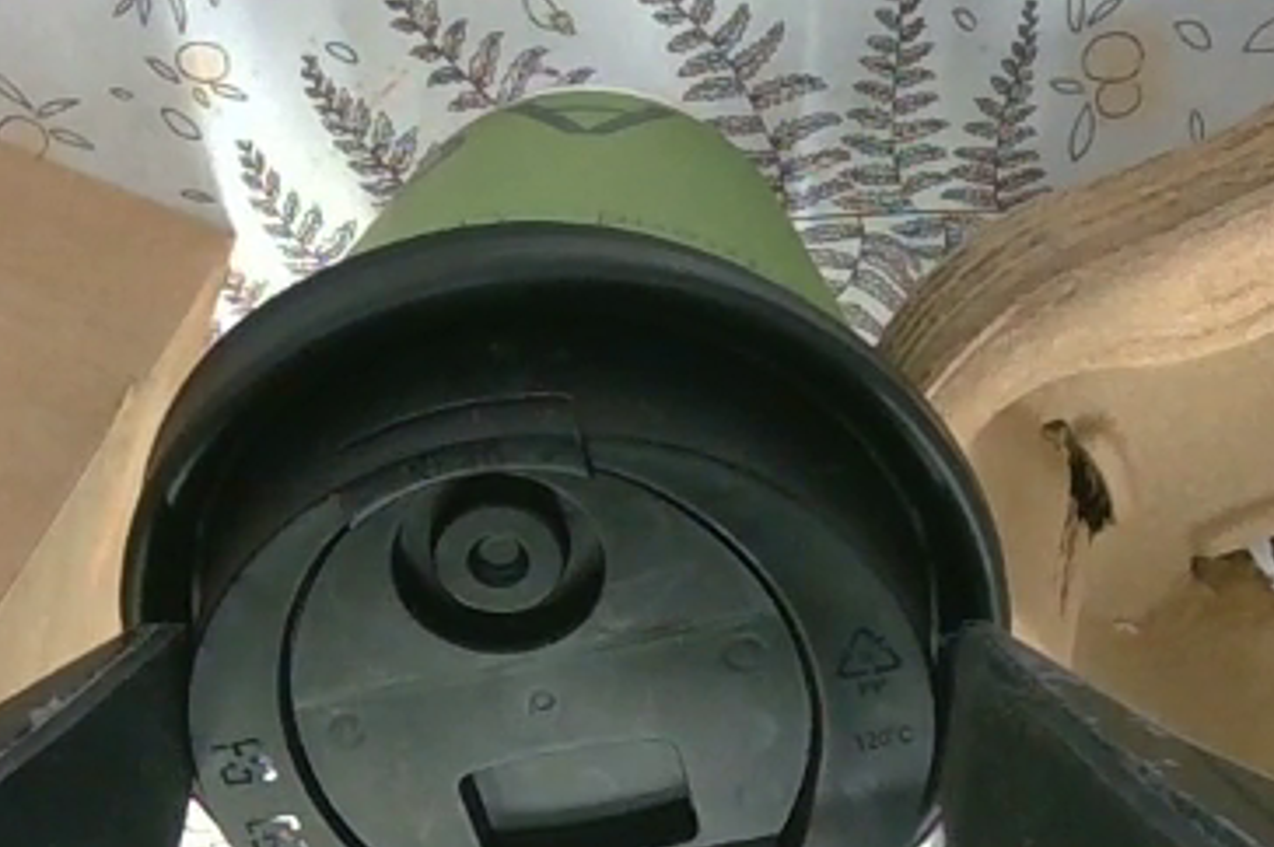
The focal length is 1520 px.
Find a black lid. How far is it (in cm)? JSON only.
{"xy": [568, 537], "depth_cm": 13.3}
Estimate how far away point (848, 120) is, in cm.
23.6
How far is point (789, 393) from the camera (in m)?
0.133
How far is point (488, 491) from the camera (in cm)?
13.0
